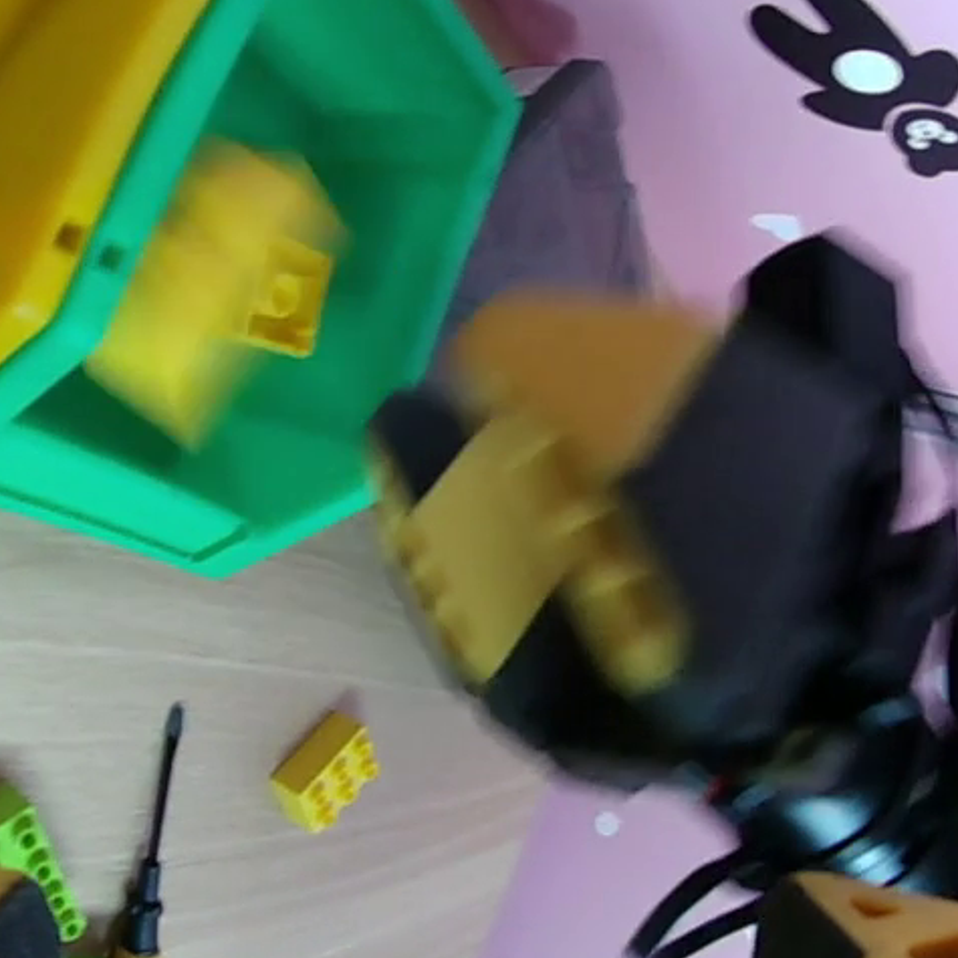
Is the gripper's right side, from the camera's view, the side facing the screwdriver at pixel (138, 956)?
No.
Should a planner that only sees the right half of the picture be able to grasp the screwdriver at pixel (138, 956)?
No.
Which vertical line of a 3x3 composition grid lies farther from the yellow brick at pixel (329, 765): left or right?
Right.
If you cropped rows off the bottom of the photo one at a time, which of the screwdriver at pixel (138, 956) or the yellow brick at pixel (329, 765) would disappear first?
The screwdriver.
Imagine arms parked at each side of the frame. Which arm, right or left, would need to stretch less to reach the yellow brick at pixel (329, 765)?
Left.
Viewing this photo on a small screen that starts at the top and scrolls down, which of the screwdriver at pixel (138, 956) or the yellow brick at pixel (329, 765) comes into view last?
The screwdriver.
